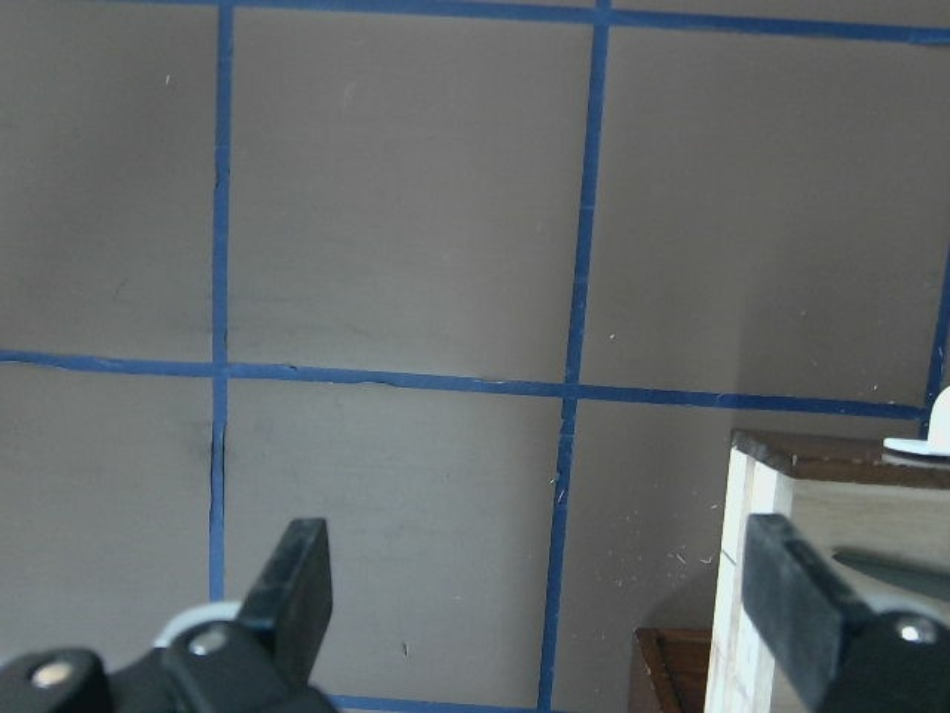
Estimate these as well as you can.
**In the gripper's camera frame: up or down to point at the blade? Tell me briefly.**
Move the hand down.

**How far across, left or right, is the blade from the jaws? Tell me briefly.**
It comes to 20.7 cm right.

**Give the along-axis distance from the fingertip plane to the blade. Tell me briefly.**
Roughly 18.4 cm ahead of the tips.

